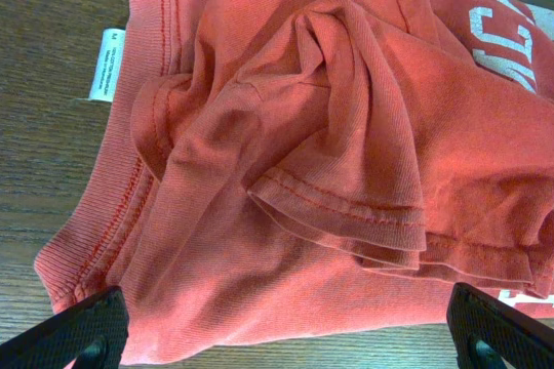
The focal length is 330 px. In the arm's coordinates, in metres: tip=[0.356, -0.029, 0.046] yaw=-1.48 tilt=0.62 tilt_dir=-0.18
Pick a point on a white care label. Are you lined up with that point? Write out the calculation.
White care label: pixel (103, 65)
Going straight down, the gripper lands at: (270, 284)
Error right in the image: about -0.075 m
Error up in the image: about 0.093 m
Image right, in the arm's axes = (cos(yaw), sin(yaw)) = (cos(-1.48), sin(-1.48)) = (0.091, -0.996)
Image up, in the arm's axes = (-sin(yaw), cos(yaw)) = (0.996, 0.091)
Move = error right * image right + error up * image up = -0.075 * (0.091, -0.996) + 0.093 * (0.996, 0.091) = (0.086, 0.083) m
Goal = tip + move = (0.356, -0.029) + (0.086, 0.083) = (0.442, 0.054) m
Distance to move = sqrt(0.086^2 + 0.083^2) = 0.120 m
Lined up (within 0.02 m)? 0.120 >= 0.02, so no
